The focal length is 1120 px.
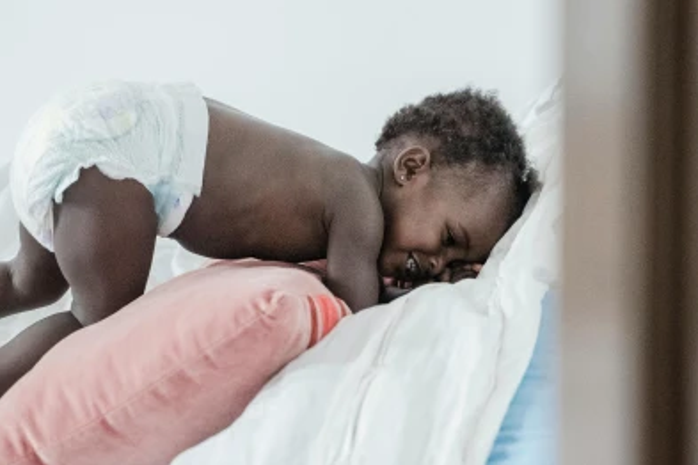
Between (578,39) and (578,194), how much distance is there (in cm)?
3

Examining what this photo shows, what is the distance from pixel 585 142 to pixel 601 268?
25 millimetres

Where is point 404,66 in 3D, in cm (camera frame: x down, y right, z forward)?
(-30, 10, 202)

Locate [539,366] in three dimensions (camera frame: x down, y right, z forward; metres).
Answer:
(0.09, 0.13, 0.79)

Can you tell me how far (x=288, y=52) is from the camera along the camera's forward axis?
6.85 feet

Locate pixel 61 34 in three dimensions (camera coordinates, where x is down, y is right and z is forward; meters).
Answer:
(-0.41, -0.59, 2.24)

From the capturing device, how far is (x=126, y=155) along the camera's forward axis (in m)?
1.23

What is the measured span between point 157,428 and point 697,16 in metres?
0.66

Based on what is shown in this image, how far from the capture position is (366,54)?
2041mm

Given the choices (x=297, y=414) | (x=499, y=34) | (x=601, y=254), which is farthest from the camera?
(x=499, y=34)

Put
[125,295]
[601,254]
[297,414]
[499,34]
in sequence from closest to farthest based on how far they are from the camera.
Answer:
[601,254] < [297,414] < [125,295] < [499,34]

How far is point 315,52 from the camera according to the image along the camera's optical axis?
2074mm

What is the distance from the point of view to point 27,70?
2.26 metres

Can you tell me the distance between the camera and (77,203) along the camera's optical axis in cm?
119

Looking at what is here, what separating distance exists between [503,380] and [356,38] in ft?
4.47

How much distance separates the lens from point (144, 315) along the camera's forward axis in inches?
34.7

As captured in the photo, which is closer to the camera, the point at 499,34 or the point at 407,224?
the point at 407,224

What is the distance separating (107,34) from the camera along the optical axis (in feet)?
7.24

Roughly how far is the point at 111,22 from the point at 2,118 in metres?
0.32

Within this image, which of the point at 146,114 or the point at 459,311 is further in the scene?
the point at 146,114

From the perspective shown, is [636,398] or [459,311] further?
[459,311]

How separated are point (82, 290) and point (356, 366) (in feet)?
1.57

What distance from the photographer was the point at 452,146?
4.55 ft
